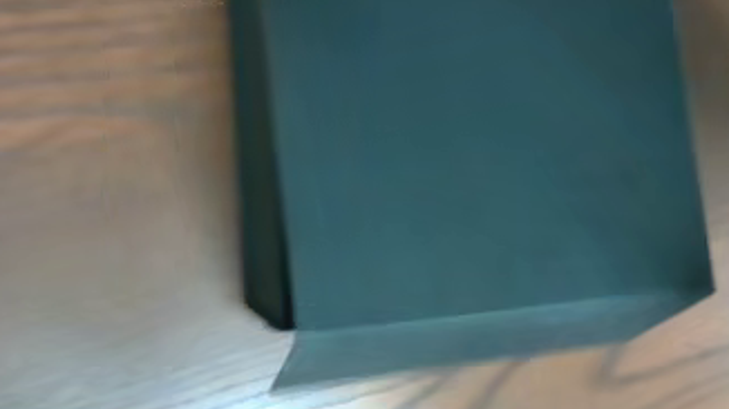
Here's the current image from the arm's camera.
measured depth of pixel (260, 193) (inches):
13
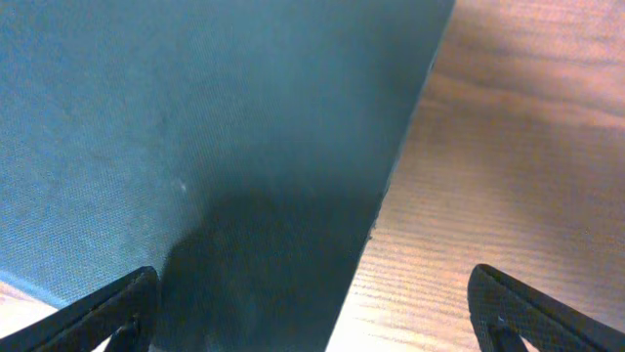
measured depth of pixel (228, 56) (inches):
5
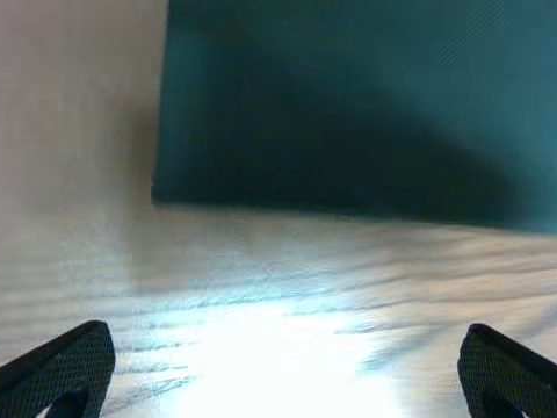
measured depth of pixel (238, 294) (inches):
7
